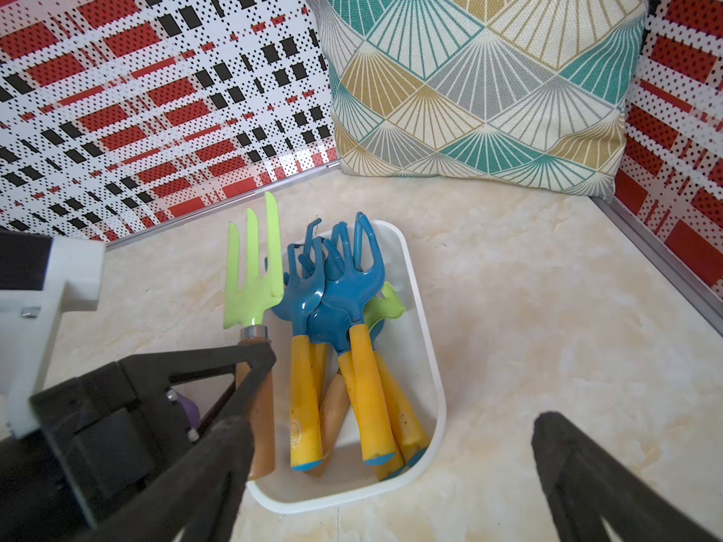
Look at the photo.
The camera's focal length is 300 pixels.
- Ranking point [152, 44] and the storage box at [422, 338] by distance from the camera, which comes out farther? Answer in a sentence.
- Of point [152, 44] and the storage box at [422, 338], the camera is farther from point [152, 44].
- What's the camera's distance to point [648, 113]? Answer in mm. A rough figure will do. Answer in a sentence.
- From the viewpoint of this photo, point [648, 113] is 319 millimeters away.
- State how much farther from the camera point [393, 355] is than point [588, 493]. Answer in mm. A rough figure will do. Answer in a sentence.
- Along the viewing axis, point [393, 355] lies beyond point [588, 493] by 252 millimeters.
